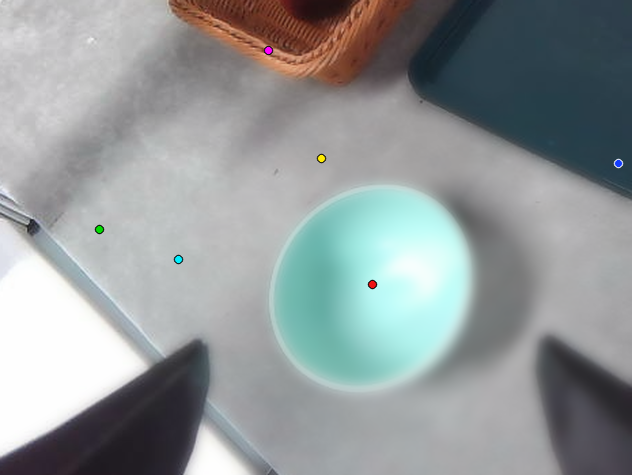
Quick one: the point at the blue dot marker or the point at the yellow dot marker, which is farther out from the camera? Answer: point at the yellow dot marker
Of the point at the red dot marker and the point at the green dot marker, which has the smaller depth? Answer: point at the red dot marker
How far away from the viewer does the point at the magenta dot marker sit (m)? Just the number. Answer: 0.435
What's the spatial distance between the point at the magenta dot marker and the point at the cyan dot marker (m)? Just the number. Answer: 0.170
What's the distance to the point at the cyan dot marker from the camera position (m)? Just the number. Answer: 0.476
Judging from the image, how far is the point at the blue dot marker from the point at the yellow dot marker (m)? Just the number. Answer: 0.206
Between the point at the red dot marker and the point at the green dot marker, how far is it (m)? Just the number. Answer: 0.254
